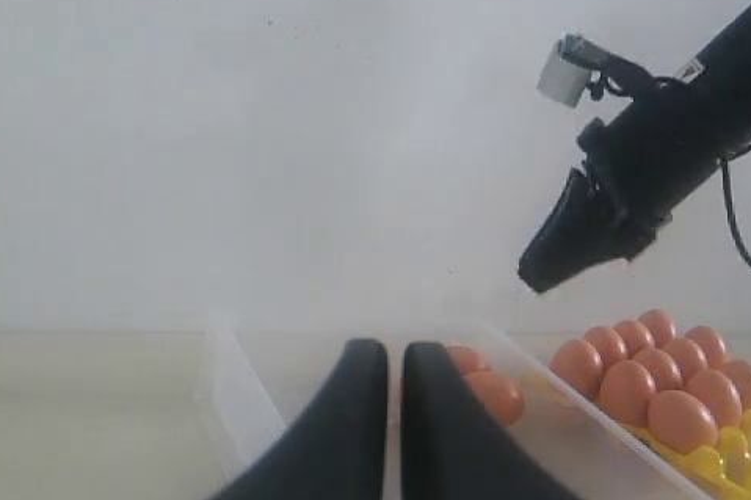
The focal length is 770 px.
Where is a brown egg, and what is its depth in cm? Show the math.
Position in the image: (679, 417)
Edge pixels: (669, 446), (696, 398)
Size in the image = √((696 − 669)² + (446 − 398)²) = 55 px
Actual size ≈ 4.2 cm
Depth = focal length × actual size ÷ size in the image = 770 × 4.2 ÷ 55 = 58.8 cm
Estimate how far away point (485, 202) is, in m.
0.71
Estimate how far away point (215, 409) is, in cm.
57.0
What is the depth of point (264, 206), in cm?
65.3
